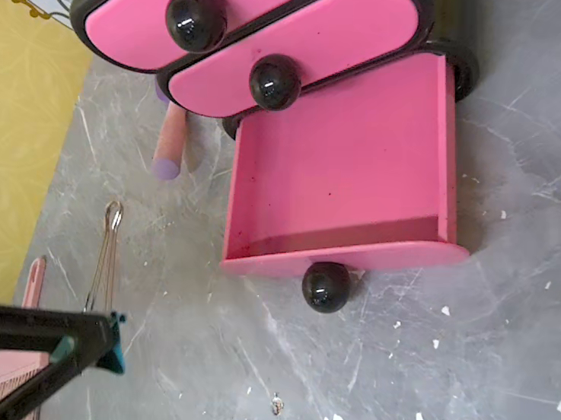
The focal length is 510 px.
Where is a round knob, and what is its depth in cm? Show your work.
Position in the image: (195, 9)
Edges: (167, 23), (225, 15)
Span in pixels = sqrt((225 - 167)^2 + (23 - 15)^2) = 59 px
Physical span ≈ 2.9 cm
Depth = focal length * physical span / span in pixels = 510 * 2.9 / 59 = 25.1 cm
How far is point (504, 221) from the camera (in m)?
0.29
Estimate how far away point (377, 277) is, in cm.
32.9
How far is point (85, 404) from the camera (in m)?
0.48
